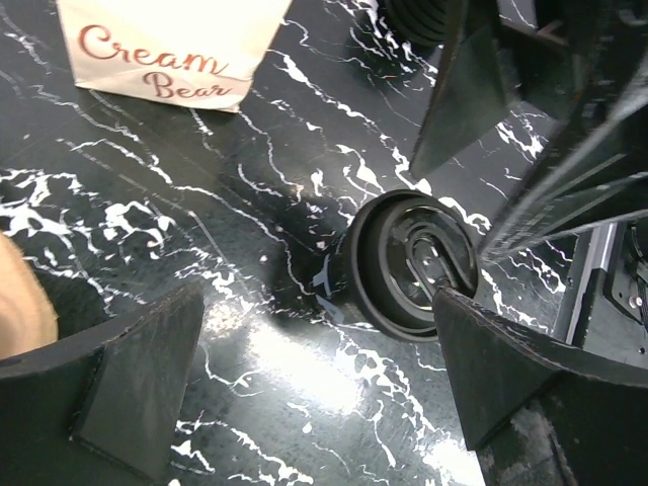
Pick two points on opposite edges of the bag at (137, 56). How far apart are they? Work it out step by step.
Physical size ≈ 11.7 cm
Endpoints: (69, 56), (262, 56)
Size in pixels = 262 - 69 = 193 px
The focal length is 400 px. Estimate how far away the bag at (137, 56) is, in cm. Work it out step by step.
Depth = focal length · physical size / size in pixels = 400 · 11.7 / 193 = 24.2 cm
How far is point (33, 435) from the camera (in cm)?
6.3
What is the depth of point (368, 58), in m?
0.380
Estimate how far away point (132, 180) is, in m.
0.270
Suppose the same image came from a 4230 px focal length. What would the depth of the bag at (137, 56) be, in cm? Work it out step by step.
Depth = focal length · physical size / size in pixels = 4230 · 11.7 / 193 = 256.4 cm
